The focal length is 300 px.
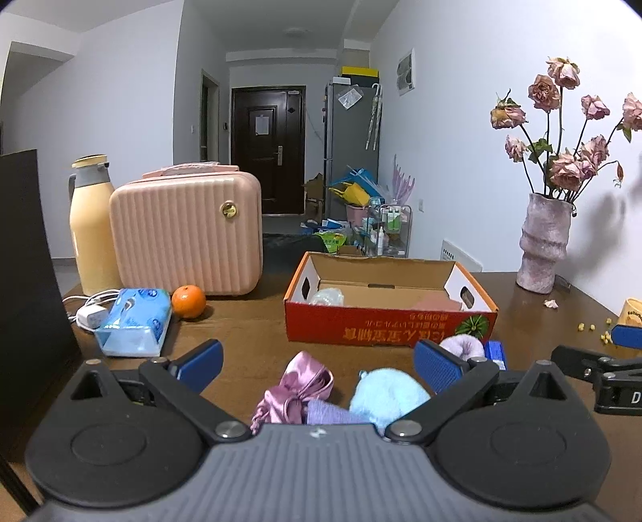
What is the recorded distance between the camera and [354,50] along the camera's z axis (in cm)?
299.1

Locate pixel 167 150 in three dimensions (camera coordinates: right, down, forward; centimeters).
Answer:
(-137.6, -107.0, 232.9)

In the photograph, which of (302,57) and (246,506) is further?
(302,57)

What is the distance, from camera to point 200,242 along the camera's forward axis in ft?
1.688

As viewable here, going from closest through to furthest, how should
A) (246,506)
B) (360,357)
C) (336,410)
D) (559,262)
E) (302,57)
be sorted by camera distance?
(246,506) → (336,410) → (360,357) → (559,262) → (302,57)

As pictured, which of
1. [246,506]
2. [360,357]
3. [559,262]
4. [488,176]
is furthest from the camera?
[488,176]

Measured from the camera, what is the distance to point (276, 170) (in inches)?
181.82

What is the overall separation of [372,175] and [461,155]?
5.632 ft

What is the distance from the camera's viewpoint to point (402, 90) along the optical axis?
2.064 meters

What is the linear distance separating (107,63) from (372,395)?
3426 millimetres

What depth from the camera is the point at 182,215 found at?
492 millimetres

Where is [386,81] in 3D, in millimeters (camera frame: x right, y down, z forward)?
(651, -1805, 2453)

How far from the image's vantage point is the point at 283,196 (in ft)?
15.706

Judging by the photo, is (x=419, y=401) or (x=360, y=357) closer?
(x=419, y=401)

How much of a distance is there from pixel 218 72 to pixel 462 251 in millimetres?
3919

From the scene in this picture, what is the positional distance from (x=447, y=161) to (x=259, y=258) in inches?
54.80

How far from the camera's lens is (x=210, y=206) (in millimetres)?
493

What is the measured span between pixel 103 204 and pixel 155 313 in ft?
0.977

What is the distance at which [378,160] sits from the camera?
9.653 ft

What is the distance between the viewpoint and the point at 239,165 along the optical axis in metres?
4.522

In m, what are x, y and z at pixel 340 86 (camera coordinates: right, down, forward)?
(0.218, -1.846, 2.642)

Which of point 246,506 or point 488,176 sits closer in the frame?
point 246,506

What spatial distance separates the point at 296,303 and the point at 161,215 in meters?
0.300
